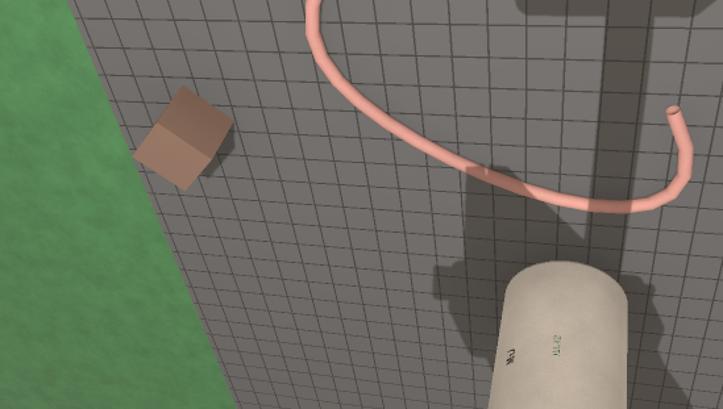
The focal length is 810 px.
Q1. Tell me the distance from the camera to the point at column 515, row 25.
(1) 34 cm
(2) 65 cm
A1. (1) 34 cm

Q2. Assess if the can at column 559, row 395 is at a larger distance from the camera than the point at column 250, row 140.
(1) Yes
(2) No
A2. (2) No

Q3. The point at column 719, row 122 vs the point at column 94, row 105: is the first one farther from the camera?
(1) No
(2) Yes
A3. (1) No

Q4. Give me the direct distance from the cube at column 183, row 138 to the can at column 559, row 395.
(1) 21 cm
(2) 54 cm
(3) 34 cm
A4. (1) 21 cm

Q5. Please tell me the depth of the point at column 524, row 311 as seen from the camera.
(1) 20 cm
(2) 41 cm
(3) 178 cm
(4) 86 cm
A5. (2) 41 cm

